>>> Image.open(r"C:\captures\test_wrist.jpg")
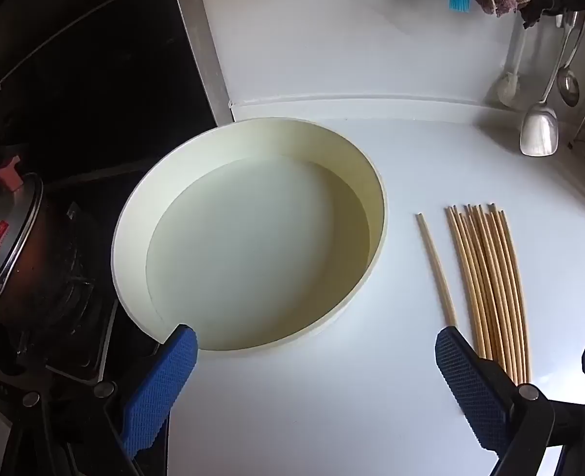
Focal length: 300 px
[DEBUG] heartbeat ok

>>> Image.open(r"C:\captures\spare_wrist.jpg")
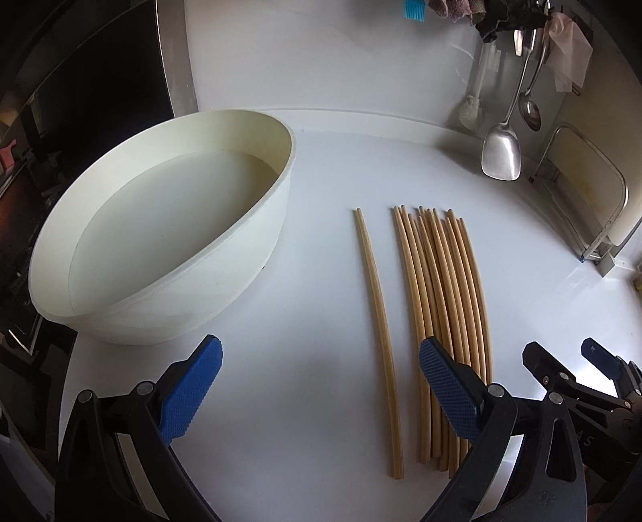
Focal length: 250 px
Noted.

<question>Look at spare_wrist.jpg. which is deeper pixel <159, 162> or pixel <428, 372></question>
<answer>pixel <159, 162></answer>
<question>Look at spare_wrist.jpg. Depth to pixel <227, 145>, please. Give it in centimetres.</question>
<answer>27.0 centimeters</answer>
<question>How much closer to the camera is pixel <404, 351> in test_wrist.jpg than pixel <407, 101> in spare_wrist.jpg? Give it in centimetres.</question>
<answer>6.4 centimeters</answer>
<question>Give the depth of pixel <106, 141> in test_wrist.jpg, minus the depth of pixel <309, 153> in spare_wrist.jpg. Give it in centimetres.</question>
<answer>11.5 centimeters</answer>
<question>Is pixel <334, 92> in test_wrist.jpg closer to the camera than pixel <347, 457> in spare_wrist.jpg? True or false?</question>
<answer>false</answer>
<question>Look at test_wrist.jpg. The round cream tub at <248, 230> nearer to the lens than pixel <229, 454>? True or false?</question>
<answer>false</answer>
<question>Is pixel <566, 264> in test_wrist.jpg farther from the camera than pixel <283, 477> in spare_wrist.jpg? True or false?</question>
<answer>true</answer>
